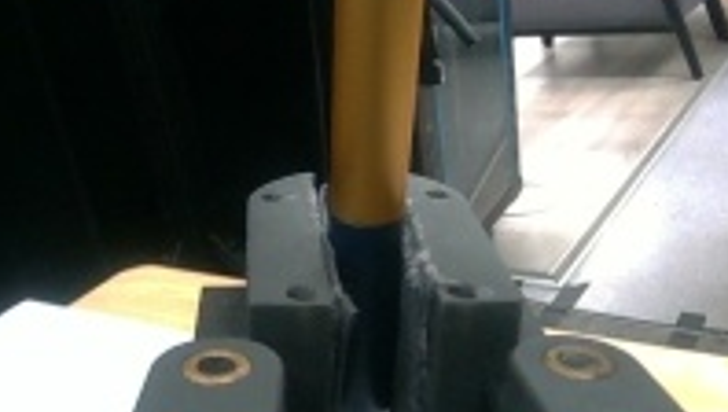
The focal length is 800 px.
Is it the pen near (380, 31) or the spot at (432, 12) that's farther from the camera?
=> The spot at (432, 12).
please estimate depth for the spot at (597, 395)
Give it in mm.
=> About 71 mm.
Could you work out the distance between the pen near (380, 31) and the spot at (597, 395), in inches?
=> About 1.7 in.
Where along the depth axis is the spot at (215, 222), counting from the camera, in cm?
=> About 157.2 cm.
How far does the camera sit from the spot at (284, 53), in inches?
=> About 53.6 in.
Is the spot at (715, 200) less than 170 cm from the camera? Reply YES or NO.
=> NO.
